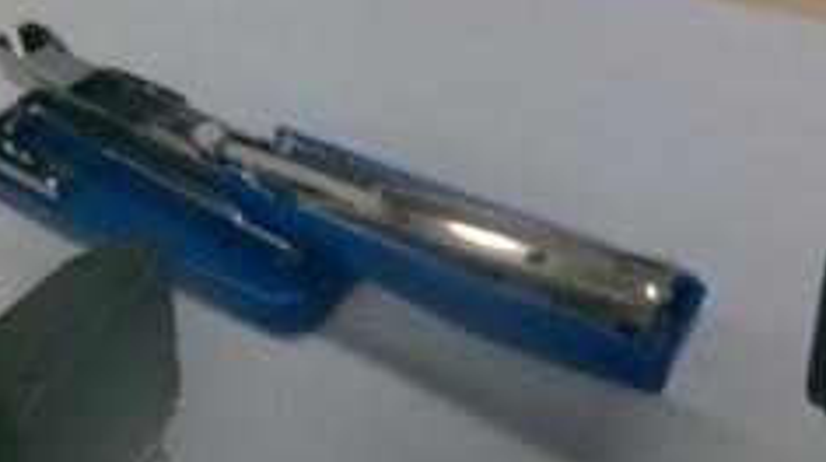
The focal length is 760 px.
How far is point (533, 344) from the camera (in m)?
0.154
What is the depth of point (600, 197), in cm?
22.2
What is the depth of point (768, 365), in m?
0.176
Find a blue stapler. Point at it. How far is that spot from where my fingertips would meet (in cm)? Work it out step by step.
Where the fingertips would meet: pixel (482, 278), depth ≈ 11.2 cm
Blue stapler: pixel (292, 218), depth ≈ 17.9 cm
Forward = object depth - fingertip depth = 17.9 - 11.2 = 6.7 cm
Right of the fingertips ≈ -3.9 cm
Down from the fingertips ≈ -0.9 cm
Distance = √(forward² + right² + down²) = √(6.7² + (-3.9)² + (-0.9)²) = 7.8 cm
